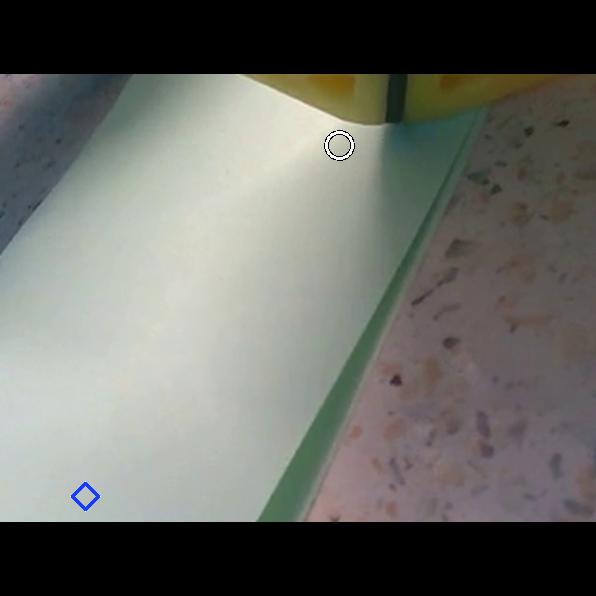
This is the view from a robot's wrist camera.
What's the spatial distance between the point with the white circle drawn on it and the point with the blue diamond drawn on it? 5.4 centimetres.
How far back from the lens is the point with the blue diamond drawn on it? 9.2 centimetres.
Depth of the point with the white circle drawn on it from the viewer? 9.9 centimetres.
